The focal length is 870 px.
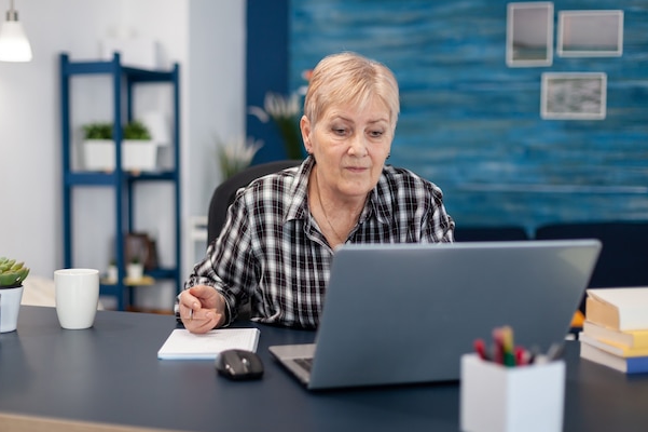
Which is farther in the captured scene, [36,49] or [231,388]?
[36,49]

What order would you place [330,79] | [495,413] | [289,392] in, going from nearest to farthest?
[495,413], [289,392], [330,79]

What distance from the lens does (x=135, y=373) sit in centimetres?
130

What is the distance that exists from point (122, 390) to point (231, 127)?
3.96 meters

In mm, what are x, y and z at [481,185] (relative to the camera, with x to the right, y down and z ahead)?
(843, -165, 4638)

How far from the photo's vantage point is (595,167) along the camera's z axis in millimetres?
4503

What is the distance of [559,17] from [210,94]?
1913 mm

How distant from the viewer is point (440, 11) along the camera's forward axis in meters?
4.66

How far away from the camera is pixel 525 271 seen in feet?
3.77

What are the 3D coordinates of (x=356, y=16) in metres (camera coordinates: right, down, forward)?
(0.18, -1.11, 4.83)

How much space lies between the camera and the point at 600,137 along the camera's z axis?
448cm

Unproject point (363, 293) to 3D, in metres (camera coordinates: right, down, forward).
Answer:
(0.05, 0.10, 1.10)

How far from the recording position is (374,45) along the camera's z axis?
480cm

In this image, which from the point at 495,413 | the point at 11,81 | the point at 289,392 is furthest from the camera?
the point at 11,81

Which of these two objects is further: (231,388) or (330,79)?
(330,79)

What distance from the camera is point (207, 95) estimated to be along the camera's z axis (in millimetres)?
4796

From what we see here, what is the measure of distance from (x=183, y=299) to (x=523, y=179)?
3.29 meters

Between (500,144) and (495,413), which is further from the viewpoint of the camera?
(500,144)

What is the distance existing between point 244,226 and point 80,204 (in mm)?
2831

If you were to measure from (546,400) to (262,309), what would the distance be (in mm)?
977

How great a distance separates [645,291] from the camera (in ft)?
4.87

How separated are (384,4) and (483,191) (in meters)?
1.16

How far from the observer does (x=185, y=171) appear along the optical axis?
15.4 feet
